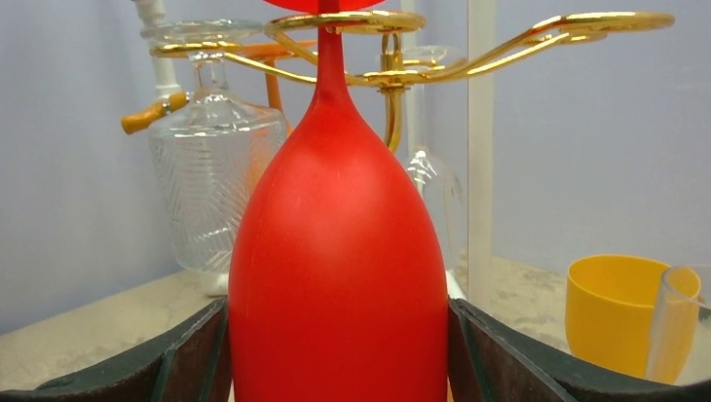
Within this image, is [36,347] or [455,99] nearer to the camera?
[36,347]

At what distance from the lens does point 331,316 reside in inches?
4.15

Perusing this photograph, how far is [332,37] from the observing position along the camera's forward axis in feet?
0.42

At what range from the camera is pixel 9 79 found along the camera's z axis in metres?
0.58

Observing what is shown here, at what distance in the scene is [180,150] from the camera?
192 mm

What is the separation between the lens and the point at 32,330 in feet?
1.96

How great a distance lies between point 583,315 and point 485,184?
163 mm

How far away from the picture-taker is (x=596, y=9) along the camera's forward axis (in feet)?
1.84

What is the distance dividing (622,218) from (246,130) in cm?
58.2

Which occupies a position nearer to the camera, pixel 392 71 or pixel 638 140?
pixel 392 71

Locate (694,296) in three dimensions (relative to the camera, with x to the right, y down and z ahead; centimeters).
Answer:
(18.4, 5.2, 22.9)

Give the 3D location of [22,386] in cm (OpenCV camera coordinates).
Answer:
(-39.6, 22.1, 48.1)

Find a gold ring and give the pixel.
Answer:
[346,21]

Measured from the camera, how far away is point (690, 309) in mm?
201

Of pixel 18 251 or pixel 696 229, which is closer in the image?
pixel 696 229

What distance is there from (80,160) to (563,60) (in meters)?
0.74

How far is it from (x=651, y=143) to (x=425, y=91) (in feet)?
1.20

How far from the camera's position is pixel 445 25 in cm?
72.0
